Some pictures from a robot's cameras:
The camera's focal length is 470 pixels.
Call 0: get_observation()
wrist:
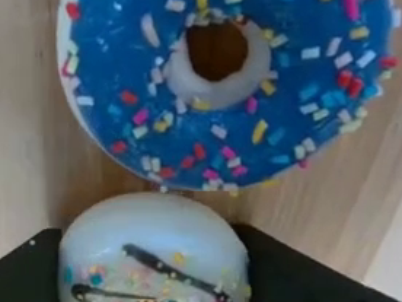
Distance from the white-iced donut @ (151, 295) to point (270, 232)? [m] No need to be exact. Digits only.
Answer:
0.04
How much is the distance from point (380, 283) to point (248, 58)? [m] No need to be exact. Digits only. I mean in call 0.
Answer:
0.08
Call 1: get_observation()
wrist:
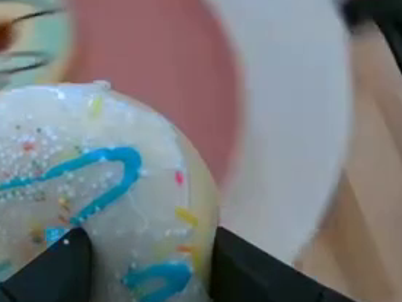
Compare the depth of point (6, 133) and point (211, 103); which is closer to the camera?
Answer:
point (6, 133)
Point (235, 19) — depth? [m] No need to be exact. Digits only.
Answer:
0.30
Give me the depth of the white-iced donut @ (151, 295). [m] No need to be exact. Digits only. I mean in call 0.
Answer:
0.09
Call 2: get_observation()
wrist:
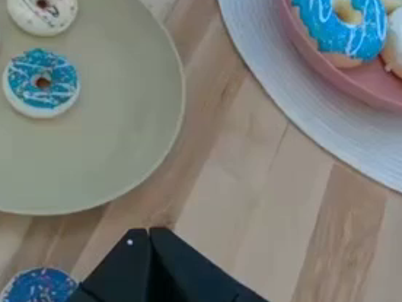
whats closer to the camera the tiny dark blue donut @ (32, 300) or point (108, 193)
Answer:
tiny dark blue donut @ (32, 300)
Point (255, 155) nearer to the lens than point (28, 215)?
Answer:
no
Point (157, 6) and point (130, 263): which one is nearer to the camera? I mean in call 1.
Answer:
point (130, 263)
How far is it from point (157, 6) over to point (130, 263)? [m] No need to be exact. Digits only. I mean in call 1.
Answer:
0.21
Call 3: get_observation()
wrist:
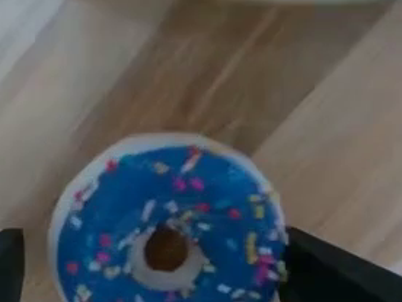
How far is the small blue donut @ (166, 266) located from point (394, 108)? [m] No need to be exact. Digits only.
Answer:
0.06
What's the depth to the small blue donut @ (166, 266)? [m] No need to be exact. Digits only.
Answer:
0.10
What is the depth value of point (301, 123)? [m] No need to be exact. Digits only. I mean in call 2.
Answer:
0.38
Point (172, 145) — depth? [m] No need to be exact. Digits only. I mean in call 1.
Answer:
0.09
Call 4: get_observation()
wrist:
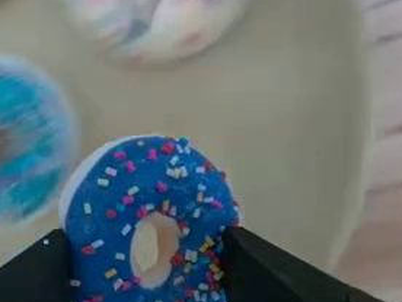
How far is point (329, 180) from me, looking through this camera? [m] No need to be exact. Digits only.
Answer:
0.15
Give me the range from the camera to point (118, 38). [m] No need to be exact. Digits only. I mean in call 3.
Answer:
0.10
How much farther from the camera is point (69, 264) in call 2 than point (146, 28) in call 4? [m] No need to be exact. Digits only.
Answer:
0.14
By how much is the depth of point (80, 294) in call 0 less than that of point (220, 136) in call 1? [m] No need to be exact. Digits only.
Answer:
0.18
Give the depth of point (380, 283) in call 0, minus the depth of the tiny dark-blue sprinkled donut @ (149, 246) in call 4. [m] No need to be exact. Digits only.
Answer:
0.02
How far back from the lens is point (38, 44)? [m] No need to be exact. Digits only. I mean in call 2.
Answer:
0.32
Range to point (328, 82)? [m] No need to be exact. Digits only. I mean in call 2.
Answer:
0.41
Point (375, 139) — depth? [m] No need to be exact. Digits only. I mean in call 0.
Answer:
0.10
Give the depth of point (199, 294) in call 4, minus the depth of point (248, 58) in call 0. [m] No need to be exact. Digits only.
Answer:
0.03
